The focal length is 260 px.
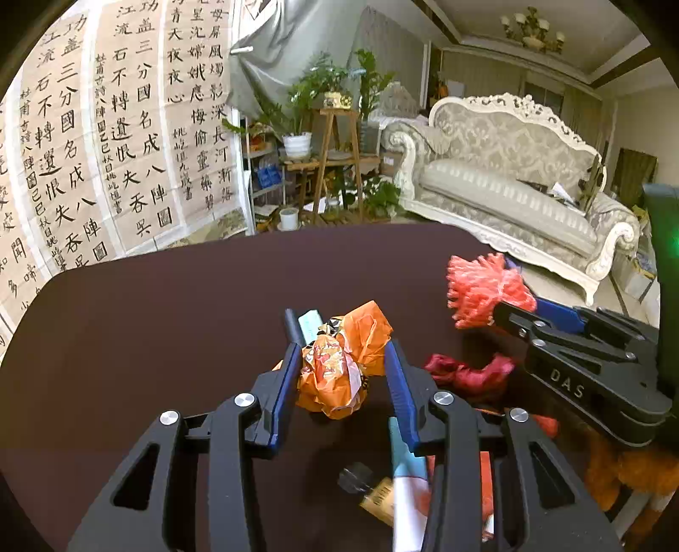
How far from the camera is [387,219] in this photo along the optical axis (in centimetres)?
159.8

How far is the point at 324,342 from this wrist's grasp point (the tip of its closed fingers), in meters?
0.017

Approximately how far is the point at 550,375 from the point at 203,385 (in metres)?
0.213

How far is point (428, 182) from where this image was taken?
1503 mm

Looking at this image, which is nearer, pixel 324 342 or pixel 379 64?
pixel 324 342

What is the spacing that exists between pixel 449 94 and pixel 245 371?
18.127 feet

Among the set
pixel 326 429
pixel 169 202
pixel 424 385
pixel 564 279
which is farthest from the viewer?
pixel 564 279

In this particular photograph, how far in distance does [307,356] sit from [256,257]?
0.207 m

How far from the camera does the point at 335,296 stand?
0.248 meters

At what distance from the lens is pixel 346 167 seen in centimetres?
136.4

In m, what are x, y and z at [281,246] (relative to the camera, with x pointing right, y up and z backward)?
(-0.077, 0.050, -0.315)

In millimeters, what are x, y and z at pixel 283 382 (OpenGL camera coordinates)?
(-22, -35, -89)

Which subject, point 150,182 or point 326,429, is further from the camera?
point 150,182

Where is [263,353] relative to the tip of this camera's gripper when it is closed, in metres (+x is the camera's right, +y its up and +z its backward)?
(-0.062, -0.018, -0.063)

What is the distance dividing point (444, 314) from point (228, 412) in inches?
8.39

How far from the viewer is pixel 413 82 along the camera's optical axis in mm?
3243

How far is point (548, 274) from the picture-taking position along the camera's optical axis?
137.2 centimetres

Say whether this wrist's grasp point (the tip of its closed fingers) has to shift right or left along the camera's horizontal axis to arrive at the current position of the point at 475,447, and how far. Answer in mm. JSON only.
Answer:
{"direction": "right", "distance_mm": 36}

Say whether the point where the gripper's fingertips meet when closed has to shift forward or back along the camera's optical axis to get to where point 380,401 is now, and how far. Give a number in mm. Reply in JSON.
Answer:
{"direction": "forward", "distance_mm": 36}

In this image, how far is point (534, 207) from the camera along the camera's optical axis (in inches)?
45.67

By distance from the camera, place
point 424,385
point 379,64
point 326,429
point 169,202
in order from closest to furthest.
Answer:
point 424,385, point 326,429, point 169,202, point 379,64

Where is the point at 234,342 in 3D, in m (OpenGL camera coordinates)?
(-0.089, -0.046, -0.198)

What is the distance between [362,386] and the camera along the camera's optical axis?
0.362ft

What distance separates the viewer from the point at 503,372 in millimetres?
146

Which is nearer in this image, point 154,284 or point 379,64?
point 154,284

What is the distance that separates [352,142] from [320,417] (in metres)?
1.348

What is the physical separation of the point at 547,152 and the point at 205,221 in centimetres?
232.0
